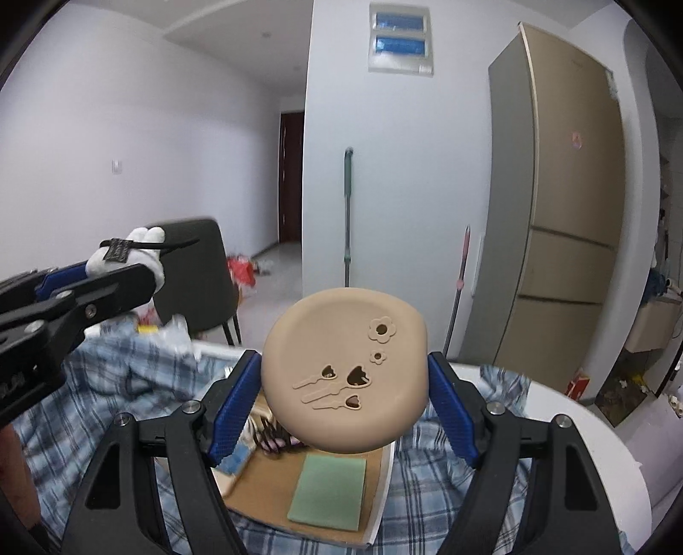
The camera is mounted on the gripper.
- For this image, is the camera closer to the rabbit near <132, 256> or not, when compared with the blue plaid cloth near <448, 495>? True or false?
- True.
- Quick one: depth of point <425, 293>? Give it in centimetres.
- About 134.9 centimetres.
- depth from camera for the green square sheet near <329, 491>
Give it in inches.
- About 8.4 inches.
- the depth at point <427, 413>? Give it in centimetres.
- About 31.5 centimetres.
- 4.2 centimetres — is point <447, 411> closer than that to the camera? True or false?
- False.
